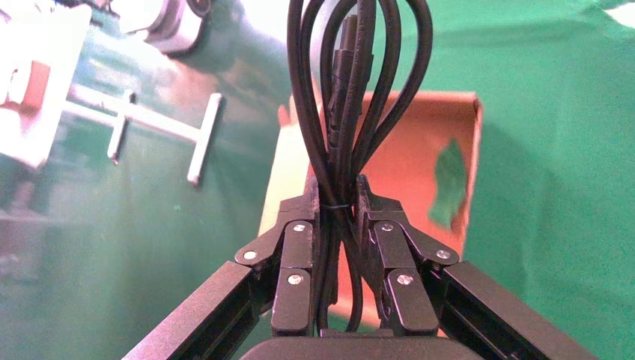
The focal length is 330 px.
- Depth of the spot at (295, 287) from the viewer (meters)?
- 0.090m.
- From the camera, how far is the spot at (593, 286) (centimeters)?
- 27.8cm.
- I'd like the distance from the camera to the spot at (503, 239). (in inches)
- 12.4in.
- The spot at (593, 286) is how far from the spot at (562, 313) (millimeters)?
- 34mm.
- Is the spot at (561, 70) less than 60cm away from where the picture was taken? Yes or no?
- Yes.
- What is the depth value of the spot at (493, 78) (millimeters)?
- 332mm.
